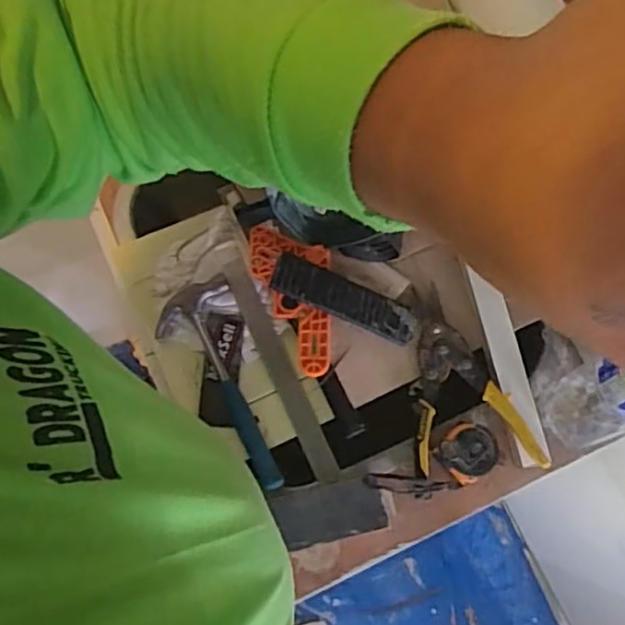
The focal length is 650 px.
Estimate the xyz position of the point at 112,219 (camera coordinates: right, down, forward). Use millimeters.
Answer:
(-250, -116, 816)

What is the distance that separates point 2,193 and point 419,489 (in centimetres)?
54.1

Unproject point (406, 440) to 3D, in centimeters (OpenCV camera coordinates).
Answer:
(10.6, 14.4, 73.5)

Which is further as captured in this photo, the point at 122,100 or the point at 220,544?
the point at 220,544

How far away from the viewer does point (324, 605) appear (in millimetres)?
1455

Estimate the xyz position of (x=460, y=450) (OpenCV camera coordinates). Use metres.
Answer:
(0.161, 0.150, 0.709)

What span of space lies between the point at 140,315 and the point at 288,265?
187mm

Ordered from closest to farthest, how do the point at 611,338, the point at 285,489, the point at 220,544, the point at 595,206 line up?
the point at 595,206, the point at 611,338, the point at 220,544, the point at 285,489

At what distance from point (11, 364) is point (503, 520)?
4.903 feet

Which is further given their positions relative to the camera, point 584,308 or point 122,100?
point 122,100

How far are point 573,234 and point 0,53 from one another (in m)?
0.244

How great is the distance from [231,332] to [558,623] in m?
1.145

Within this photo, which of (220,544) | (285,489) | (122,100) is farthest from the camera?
(285,489)

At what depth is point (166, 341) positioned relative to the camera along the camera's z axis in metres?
0.756

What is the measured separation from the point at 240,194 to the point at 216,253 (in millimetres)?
81

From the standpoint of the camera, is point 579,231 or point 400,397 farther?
point 400,397

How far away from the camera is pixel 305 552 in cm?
69.8

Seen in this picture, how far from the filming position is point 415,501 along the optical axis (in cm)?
71.3

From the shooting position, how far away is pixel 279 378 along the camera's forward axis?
75.4cm

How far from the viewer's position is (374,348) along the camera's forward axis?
0.740m

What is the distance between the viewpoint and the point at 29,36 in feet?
0.885

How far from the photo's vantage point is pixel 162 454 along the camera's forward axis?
331 millimetres

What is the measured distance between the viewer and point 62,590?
233mm
